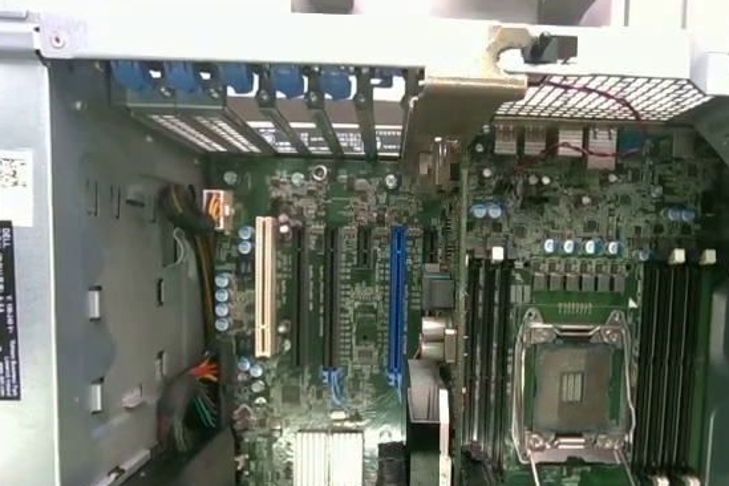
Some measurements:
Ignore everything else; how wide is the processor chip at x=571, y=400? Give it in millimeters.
49 millimeters
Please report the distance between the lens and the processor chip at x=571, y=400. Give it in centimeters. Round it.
34 centimeters
